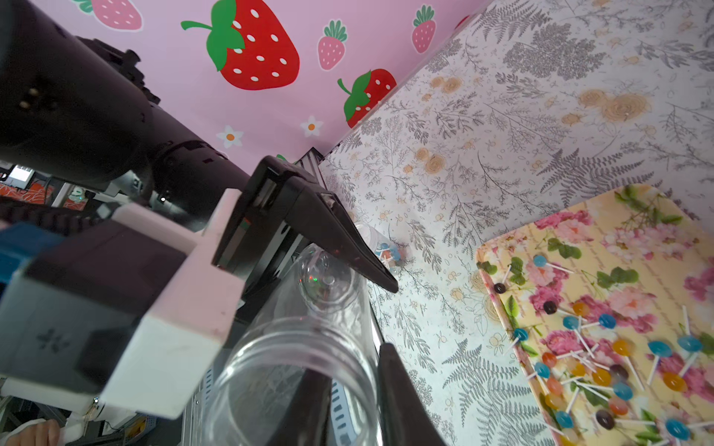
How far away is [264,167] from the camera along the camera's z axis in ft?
0.405

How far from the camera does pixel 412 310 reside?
41.6 cm

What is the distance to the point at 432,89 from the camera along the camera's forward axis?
1.873 feet

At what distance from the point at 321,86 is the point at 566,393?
0.689 meters

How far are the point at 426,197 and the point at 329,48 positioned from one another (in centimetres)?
39.8

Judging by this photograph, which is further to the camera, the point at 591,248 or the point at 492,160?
the point at 492,160

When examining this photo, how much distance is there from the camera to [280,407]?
7.0cm

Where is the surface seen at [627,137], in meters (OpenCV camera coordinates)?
(0.374, -0.102, 0.338)

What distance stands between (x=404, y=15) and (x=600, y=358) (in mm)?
683

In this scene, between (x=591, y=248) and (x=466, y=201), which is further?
(x=466, y=201)

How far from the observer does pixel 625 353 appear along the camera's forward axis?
0.267 meters

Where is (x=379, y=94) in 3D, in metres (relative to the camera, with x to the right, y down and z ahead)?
(0.074, -0.324, 0.702)

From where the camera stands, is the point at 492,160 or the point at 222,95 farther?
the point at 222,95

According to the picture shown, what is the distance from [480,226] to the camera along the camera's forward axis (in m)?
0.403

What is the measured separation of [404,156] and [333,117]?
269 millimetres

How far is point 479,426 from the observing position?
1.037 ft

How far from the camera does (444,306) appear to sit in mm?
391

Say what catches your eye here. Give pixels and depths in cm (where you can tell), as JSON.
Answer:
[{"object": "clear jar", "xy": [309, 348]}, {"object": "tray", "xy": [579, 215], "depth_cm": 33.3}]
